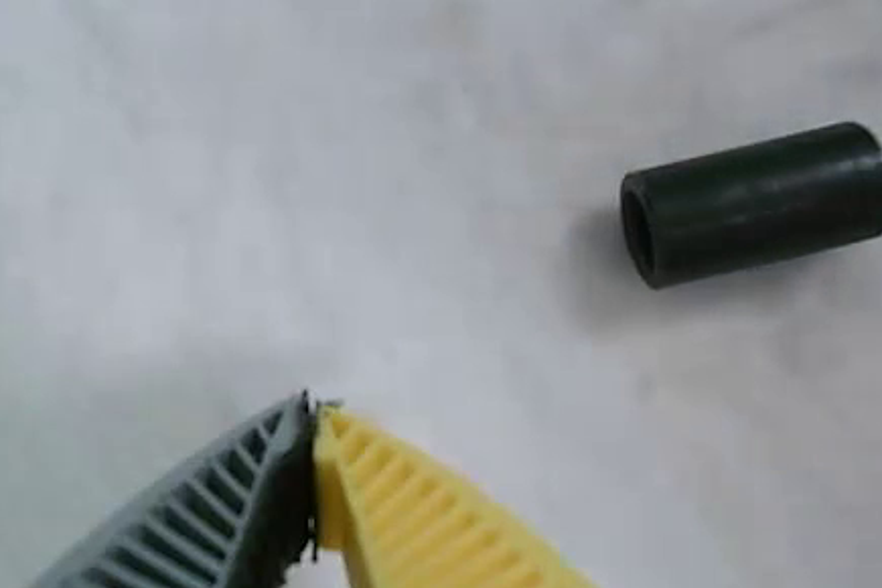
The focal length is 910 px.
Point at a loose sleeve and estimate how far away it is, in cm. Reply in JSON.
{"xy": [757, 203], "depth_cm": 13.1}
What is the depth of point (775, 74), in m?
0.148
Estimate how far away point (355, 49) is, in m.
0.155
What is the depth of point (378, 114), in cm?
15.2
